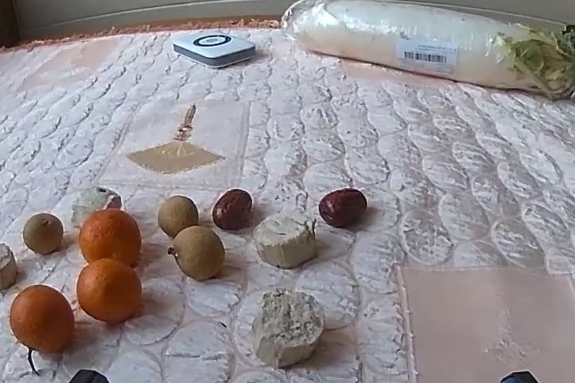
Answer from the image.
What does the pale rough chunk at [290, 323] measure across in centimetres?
2.8 centimeters.
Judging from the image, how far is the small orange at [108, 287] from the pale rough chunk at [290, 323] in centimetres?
8.4 centimeters.
